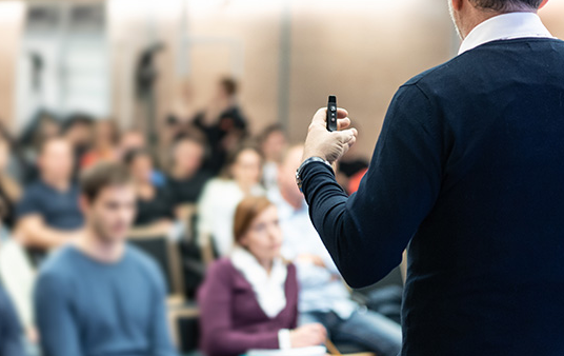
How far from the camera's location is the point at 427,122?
58.1 inches

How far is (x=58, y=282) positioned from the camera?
384cm

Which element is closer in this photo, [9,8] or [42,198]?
[42,198]

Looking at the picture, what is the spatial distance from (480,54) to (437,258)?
1.01 feet

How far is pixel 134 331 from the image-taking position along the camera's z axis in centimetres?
396

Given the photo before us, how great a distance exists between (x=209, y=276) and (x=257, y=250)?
0.46 metres

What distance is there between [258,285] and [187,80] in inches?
146

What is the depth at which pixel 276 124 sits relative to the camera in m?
2.58

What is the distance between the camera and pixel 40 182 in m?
6.73

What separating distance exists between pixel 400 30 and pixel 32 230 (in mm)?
4560

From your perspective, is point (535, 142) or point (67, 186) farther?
point (67, 186)

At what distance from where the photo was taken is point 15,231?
6.47 metres

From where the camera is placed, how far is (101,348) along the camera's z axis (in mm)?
3897

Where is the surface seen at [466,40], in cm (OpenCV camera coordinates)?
(28, -21, 162)

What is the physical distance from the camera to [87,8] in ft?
33.1

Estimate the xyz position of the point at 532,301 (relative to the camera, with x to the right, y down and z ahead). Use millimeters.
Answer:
(367, 181, 1557)

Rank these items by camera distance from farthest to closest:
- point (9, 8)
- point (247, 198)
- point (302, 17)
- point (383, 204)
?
point (9, 8), point (247, 198), point (302, 17), point (383, 204)

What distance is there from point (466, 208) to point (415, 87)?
0.62 feet

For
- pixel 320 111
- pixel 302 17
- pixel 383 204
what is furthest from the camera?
pixel 302 17

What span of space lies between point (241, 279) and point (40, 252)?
12.3ft

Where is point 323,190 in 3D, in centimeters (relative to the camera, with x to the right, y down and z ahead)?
(6, 2, 158)

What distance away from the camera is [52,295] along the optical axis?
383 centimetres
